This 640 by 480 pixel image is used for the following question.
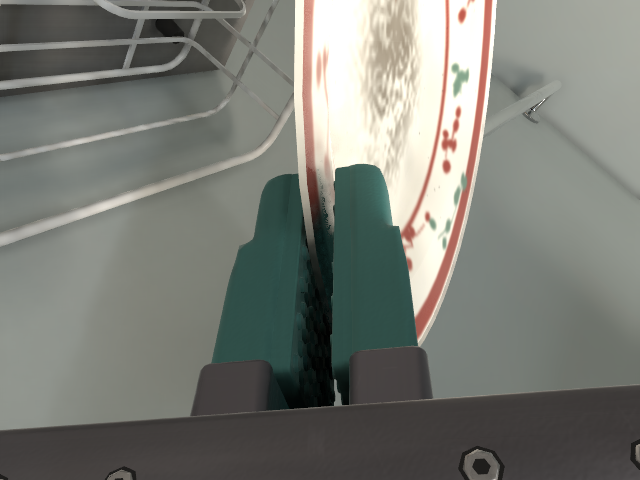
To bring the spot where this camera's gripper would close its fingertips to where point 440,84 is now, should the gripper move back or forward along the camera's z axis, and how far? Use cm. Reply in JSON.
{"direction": "forward", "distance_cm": 10.1}

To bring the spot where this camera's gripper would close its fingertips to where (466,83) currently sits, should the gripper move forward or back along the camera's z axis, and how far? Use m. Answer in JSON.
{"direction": "forward", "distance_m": 0.112}

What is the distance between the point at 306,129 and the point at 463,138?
0.168 metres

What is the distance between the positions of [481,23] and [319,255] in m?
0.181

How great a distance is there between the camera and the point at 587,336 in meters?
0.549

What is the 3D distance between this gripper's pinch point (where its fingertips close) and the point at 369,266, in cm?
4.0

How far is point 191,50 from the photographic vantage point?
1.537 feet

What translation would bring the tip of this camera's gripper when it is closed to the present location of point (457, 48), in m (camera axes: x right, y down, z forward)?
(0.056, -0.082, 0.102)

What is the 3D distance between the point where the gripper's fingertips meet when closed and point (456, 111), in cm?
13.7

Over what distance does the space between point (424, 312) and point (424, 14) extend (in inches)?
4.59

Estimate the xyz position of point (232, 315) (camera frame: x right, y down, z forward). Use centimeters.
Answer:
(-1.5, 1.3, 9.1)

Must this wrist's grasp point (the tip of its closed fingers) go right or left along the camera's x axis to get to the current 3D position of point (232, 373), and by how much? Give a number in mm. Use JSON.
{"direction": "left", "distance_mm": 17}

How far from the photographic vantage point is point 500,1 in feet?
3.291

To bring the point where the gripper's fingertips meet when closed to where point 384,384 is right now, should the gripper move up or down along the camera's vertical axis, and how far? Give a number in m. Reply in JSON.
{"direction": "down", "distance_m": 0.022}

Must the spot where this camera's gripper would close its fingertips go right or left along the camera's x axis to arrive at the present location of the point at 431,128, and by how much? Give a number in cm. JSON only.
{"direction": "right", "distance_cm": 4.5}

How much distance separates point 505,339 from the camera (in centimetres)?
47.0

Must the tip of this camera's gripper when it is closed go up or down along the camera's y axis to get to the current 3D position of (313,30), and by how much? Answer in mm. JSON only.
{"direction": "up", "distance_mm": 36}

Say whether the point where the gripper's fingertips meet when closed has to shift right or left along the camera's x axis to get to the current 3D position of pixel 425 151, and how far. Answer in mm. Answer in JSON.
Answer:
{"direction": "right", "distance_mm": 42}

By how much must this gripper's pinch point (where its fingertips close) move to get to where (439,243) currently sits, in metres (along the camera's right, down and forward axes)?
(0.048, 0.004, 0.101)

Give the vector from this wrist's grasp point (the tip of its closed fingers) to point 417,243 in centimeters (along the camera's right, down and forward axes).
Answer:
(3.6, 0.4, 8.4)
